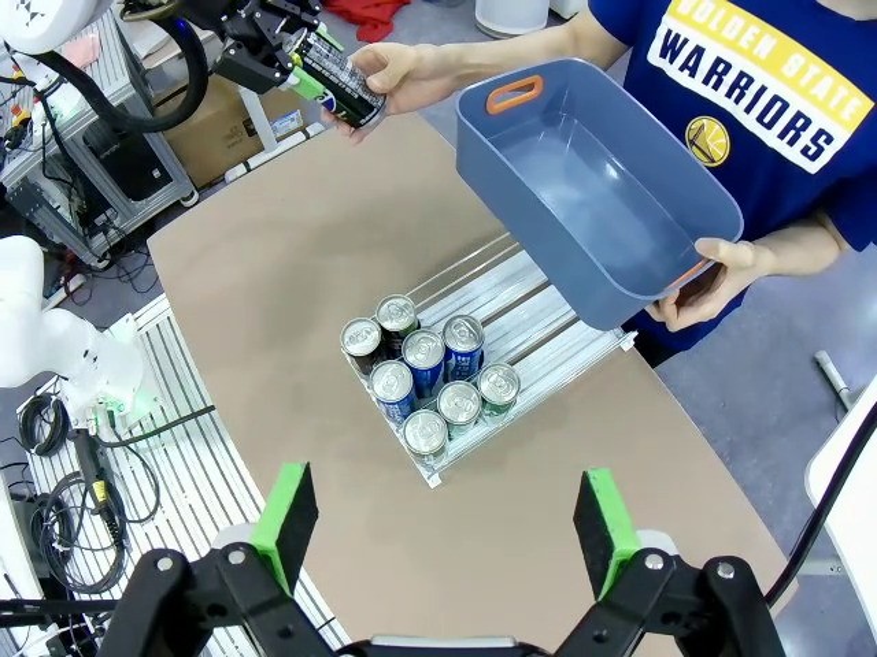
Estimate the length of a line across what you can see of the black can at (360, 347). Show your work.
True size ≈ 5.2 cm
Edge pixels: (348, 356), (381, 333)
Size in the image = √((381 - 348)² + (356 - 333)²) = 40 px
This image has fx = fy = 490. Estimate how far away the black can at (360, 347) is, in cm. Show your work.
Depth = focal length × true size / size in the image = 490 × 5.2 / 40 = 63.7 cm
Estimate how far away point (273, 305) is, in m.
0.78
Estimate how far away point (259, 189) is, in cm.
87.1
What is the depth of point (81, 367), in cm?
71.1
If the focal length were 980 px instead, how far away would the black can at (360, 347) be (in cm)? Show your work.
Depth = focal length × true size / size in the image = 980 × 5.2 / 40 = 127.4 cm
